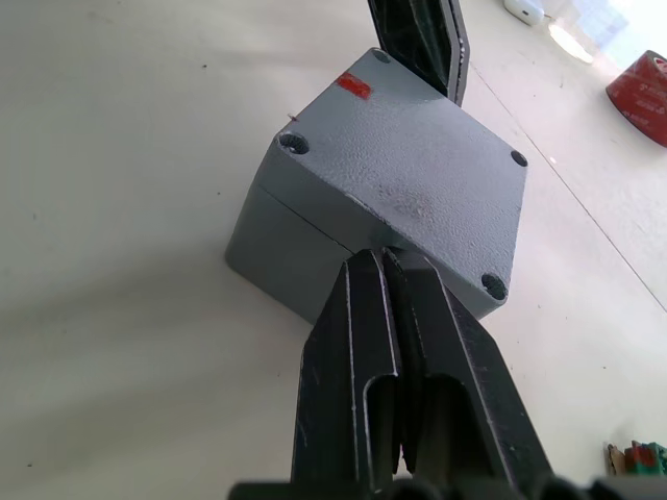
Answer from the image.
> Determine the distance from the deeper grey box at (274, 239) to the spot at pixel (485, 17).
around 16.6 inches
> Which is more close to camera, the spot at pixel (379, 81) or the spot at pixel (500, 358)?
the spot at pixel (500, 358)
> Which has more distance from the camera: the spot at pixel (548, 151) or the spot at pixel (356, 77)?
the spot at pixel (548, 151)
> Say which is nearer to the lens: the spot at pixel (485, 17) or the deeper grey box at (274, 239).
the deeper grey box at (274, 239)
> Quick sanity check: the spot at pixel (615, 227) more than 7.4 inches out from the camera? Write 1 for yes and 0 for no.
1
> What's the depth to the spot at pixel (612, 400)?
around 7.5 inches
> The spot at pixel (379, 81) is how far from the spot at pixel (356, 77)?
around 0.4 inches
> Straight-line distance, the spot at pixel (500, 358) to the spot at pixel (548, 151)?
around 11.5 inches
